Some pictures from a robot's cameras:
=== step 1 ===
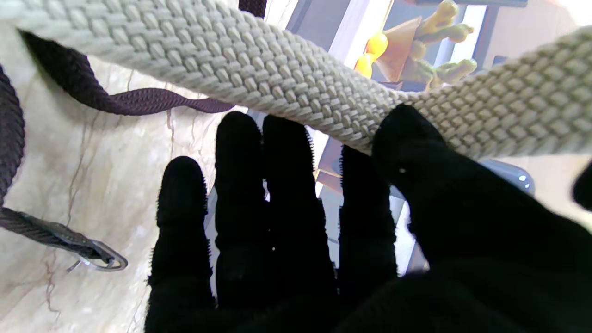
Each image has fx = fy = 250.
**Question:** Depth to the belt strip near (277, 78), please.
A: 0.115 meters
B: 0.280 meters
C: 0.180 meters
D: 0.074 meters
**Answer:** D

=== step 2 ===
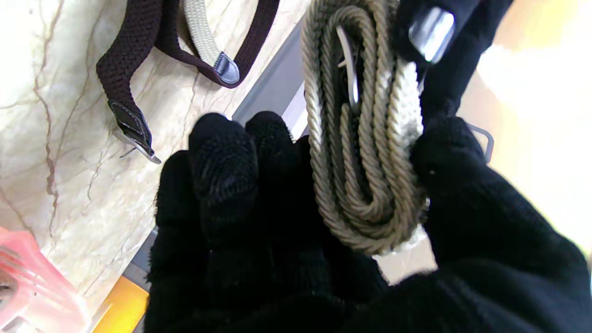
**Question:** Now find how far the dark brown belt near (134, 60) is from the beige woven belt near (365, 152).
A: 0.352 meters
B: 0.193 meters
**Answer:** B

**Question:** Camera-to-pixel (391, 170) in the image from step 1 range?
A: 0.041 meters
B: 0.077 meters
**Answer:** B

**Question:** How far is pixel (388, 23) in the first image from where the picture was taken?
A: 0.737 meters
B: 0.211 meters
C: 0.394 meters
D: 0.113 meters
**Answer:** C

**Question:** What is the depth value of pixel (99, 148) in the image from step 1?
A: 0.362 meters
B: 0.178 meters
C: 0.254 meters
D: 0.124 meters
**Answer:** B

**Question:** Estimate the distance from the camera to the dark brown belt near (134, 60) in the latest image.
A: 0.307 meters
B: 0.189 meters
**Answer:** B

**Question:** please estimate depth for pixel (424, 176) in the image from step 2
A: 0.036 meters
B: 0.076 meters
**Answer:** B

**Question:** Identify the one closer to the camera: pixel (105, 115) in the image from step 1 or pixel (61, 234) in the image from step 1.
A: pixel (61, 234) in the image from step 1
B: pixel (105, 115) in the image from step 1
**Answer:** A

